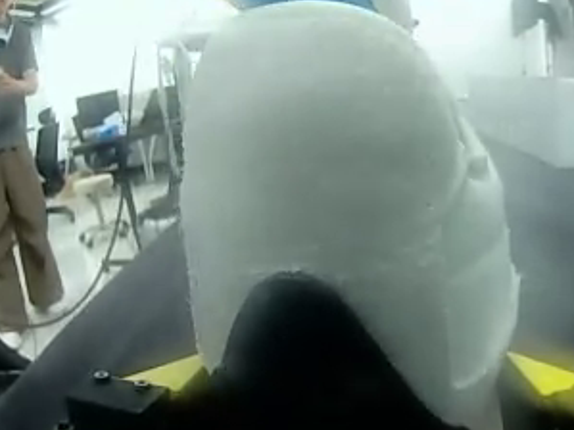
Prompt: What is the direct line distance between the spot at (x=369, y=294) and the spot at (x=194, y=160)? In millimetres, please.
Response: 41

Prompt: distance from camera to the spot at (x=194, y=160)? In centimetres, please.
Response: 7.7

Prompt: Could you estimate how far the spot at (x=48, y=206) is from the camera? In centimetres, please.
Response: 368.7

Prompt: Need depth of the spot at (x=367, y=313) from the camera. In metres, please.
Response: 0.069

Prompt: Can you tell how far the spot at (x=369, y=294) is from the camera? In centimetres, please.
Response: 6.9

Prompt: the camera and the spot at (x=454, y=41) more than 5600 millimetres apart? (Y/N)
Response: N

